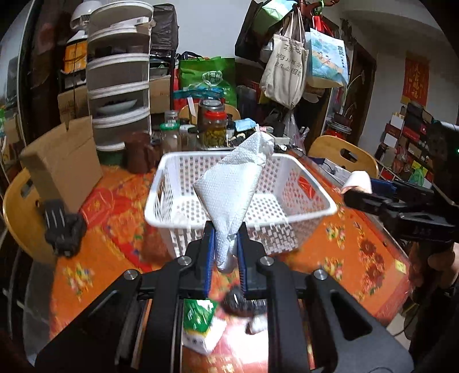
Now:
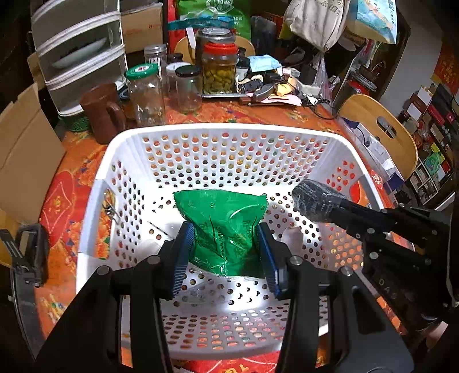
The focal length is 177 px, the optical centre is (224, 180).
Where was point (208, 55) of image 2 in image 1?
[207, 120]
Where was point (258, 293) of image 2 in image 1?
hidden
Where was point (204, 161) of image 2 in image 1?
hidden
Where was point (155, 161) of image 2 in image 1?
[183, 174]
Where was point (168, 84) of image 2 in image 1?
[180, 140]
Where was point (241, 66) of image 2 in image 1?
[229, 128]
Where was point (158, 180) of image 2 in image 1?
[182, 187]
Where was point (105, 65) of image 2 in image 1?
[138, 119]
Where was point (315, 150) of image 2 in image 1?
[273, 166]
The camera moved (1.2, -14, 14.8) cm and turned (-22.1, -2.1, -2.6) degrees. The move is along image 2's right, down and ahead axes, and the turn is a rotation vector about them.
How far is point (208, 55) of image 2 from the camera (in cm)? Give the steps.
In image 1: (207, 120)
Lens distortion: too large to triangulate
Depth ≈ 34.6 cm
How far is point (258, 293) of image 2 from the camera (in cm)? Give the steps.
In image 1: hidden, so can't triangulate
Depth ≈ 19.0 cm
